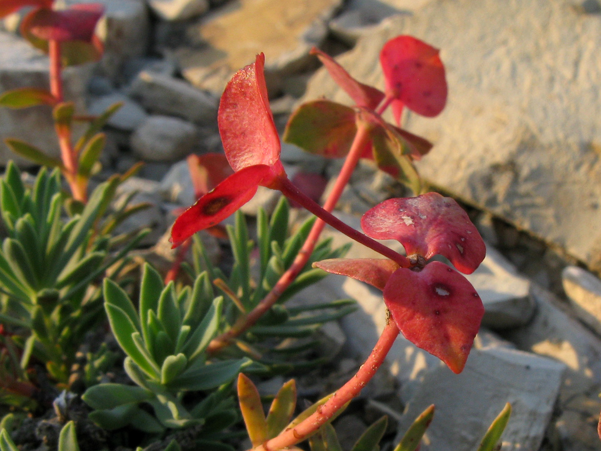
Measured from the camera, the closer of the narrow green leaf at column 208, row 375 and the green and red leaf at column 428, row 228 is the green and red leaf.
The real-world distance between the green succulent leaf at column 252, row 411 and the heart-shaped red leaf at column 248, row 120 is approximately 7 centimetres.
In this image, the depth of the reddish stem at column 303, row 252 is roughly 20 centimetres.
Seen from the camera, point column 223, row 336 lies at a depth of 22 centimetres.
